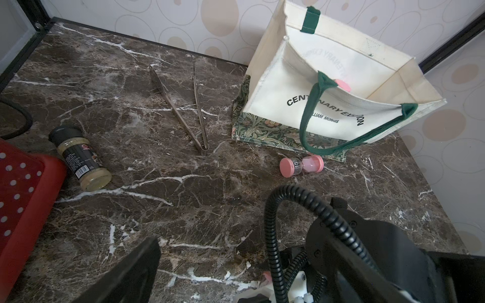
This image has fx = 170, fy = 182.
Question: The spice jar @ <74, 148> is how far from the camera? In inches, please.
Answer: around 10.4 in

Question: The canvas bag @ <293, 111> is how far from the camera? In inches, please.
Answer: around 13.5 in

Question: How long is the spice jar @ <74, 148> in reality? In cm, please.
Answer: around 11.3 cm

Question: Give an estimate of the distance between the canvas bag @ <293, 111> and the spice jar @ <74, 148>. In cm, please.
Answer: around 37.9 cm

